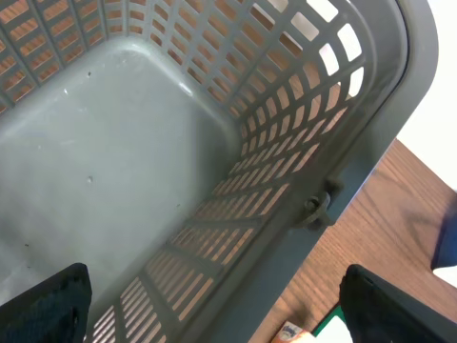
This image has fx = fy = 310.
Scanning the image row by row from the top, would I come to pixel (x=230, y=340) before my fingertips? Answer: no
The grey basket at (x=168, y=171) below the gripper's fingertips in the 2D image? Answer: no
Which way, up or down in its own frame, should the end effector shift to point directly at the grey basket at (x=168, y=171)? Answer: down
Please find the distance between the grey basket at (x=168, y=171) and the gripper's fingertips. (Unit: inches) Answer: 11.8 inches
